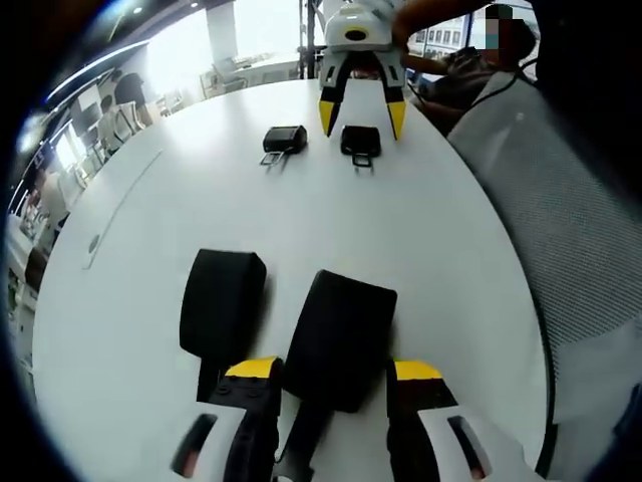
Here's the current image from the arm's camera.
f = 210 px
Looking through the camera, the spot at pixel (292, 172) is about 21.8 cm away.
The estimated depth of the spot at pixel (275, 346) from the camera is 12.6 cm.
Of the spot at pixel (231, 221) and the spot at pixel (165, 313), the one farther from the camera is the spot at pixel (231, 221).
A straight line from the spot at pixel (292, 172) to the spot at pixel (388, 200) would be 10.8 cm long.
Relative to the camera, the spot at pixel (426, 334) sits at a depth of 12.8 cm.
